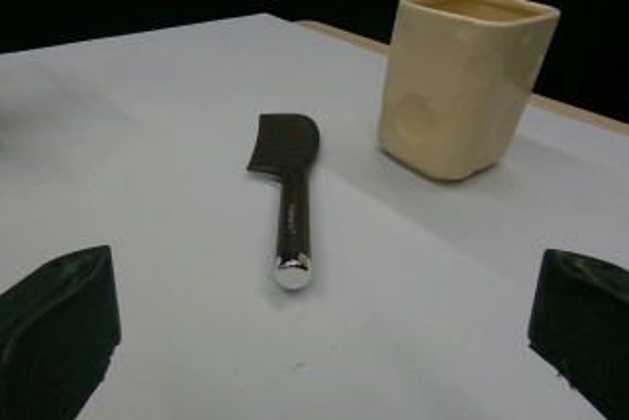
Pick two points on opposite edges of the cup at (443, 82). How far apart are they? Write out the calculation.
Actual span ≈ 9.6 cm
Endpoints: (387, 71), (525, 98)
Span in the image = √((525 - 387)² + (98 - 71)²) = 141 px
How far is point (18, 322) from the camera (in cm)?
5.7
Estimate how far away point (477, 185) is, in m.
0.309
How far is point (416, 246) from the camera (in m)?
0.256
